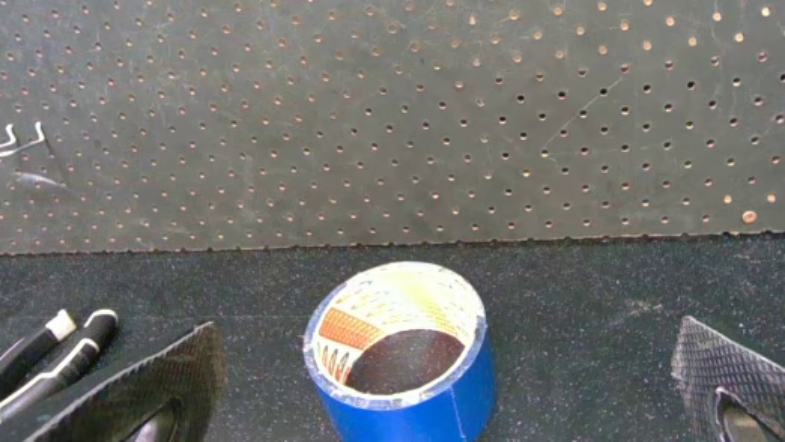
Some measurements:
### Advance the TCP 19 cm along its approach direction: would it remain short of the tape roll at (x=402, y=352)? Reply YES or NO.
NO.

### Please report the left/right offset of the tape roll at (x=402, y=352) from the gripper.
Left 3.0 cm.

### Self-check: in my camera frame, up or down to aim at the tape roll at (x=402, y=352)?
Down.

